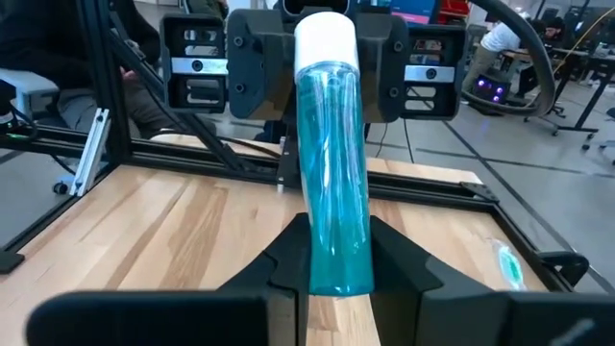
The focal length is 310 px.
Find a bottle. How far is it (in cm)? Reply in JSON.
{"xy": [328, 77], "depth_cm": 10.2}
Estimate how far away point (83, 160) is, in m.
0.509
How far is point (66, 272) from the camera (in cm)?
37.0
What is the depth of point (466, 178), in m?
0.708
